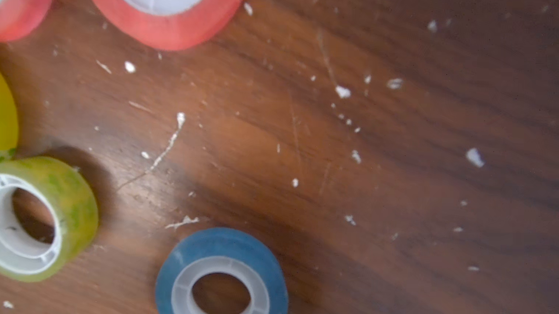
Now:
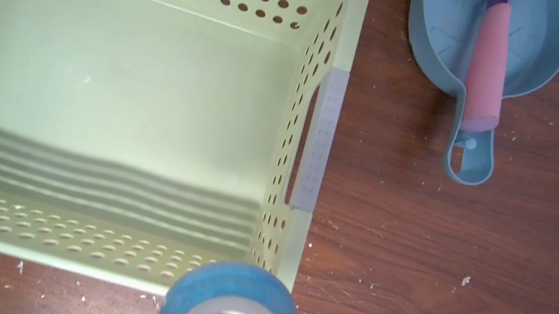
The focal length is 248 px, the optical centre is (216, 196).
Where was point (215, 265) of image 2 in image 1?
moved
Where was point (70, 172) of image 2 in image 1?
out of view
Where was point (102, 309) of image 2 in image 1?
out of view
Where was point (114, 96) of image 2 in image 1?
out of view
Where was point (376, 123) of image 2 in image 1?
out of view
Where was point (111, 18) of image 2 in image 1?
out of view
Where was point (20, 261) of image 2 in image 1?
out of view
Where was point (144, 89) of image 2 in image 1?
out of view
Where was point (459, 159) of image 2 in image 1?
out of view
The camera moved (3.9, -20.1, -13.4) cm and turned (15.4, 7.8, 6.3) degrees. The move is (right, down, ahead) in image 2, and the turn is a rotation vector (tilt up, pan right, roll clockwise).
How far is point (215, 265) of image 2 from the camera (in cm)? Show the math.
Same point in image 1: it moved, so can't triangulate
Depth ≈ 9.2 cm
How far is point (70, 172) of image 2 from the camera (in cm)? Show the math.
Same point in image 1: out of view, so can't triangulate
Depth ≈ 22.4 cm
